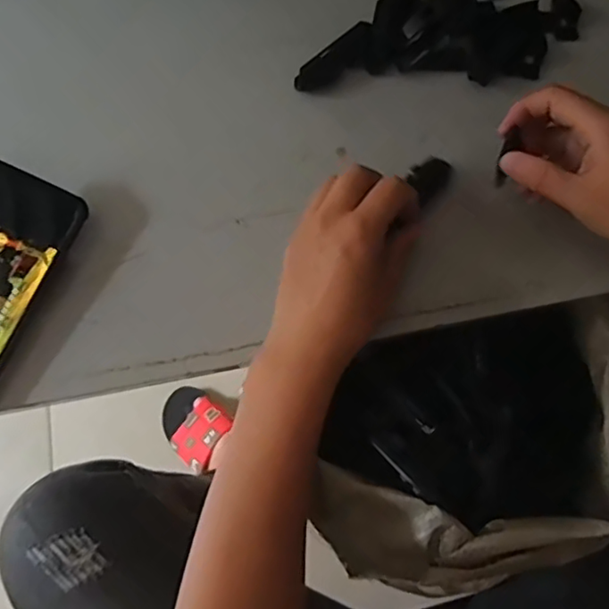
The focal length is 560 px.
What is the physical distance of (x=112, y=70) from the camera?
409 millimetres

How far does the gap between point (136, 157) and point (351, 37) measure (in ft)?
0.593

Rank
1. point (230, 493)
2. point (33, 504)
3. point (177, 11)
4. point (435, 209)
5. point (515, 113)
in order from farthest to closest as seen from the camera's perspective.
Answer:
point (33, 504) > point (177, 11) > point (435, 209) > point (515, 113) > point (230, 493)

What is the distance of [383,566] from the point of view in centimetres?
43.1

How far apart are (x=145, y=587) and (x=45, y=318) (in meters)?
0.223

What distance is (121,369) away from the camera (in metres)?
0.361

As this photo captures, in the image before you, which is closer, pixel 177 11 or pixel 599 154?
pixel 599 154

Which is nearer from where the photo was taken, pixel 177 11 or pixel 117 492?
pixel 177 11

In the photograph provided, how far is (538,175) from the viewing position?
0.330 m

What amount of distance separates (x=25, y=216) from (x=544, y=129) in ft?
1.098

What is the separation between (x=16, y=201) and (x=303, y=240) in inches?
7.12

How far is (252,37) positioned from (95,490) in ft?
1.226

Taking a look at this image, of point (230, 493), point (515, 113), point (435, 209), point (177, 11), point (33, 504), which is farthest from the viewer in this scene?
point (33, 504)

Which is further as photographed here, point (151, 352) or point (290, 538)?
point (151, 352)

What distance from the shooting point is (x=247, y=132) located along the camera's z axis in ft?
1.291

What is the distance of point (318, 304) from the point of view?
0.312 meters

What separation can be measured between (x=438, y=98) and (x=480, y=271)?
0.136m

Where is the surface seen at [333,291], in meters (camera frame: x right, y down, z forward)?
(0.016, -0.008, 0.311)

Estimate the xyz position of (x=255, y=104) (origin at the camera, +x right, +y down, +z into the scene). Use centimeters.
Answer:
(-3.5, -14.4, 39.7)

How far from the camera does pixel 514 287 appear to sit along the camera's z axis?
36.6cm

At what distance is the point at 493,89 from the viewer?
40.1cm

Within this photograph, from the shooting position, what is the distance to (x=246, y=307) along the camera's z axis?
1.227ft

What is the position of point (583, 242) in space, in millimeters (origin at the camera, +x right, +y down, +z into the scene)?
(183, -41, 357)
